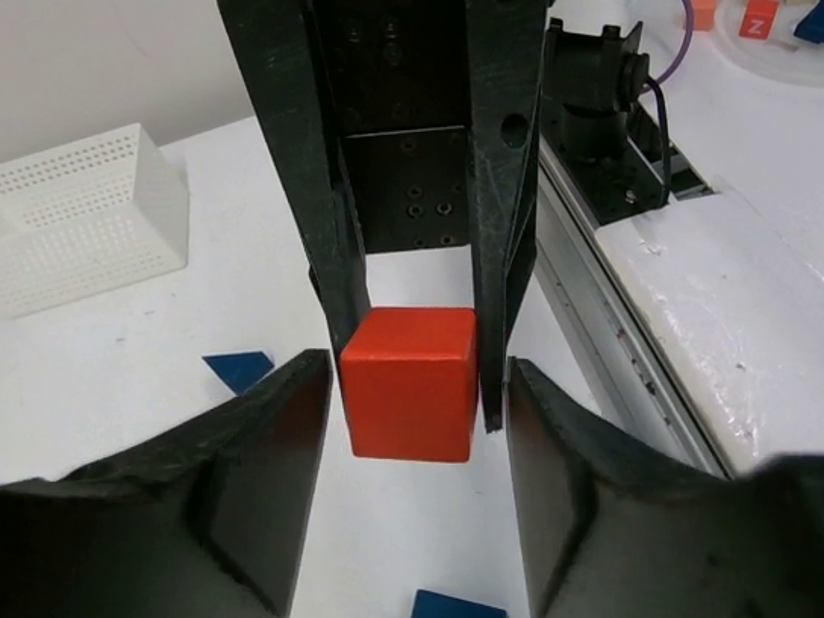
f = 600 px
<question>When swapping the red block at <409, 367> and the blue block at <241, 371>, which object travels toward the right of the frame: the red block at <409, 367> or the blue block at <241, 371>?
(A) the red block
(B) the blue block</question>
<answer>(B) the blue block</answer>
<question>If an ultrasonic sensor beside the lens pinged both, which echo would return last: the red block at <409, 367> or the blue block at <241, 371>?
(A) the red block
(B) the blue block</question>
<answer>(B) the blue block</answer>
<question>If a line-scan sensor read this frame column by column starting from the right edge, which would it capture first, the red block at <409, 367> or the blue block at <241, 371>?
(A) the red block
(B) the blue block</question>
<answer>(A) the red block</answer>
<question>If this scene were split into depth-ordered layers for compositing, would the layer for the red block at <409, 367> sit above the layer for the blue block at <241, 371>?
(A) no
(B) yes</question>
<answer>(B) yes</answer>
